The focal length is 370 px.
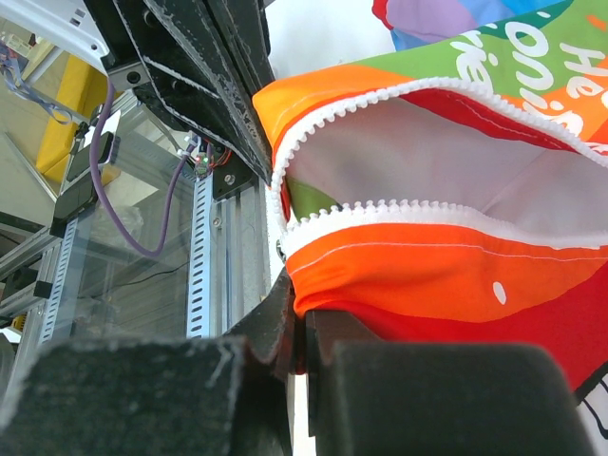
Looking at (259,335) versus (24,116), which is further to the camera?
(24,116)

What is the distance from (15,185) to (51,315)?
2.37 meters

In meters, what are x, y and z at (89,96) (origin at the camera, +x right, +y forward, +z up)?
(-1.441, 2.445, 0.897)

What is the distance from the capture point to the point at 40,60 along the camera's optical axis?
6.068 feet

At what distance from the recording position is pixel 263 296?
378mm

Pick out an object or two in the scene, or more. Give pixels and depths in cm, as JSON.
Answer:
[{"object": "zipper teeth", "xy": [381, 211], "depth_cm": 10.4}]

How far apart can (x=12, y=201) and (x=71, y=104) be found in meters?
0.76

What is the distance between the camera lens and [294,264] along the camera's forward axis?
0.10 meters

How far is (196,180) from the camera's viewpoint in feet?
1.74

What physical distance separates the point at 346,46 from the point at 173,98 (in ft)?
1.13

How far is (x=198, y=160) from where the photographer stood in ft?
1.76

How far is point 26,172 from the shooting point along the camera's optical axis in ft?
8.19

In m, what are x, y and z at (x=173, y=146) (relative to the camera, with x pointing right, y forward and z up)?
(-0.227, 0.633, 0.144)

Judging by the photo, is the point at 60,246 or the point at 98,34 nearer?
the point at 98,34

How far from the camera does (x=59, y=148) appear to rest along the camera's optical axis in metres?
2.31

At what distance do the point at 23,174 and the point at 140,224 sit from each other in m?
2.53

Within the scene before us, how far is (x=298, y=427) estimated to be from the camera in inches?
3.69

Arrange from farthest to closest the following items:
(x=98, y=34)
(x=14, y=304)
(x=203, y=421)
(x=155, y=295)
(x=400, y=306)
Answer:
(x=14, y=304)
(x=155, y=295)
(x=98, y=34)
(x=400, y=306)
(x=203, y=421)
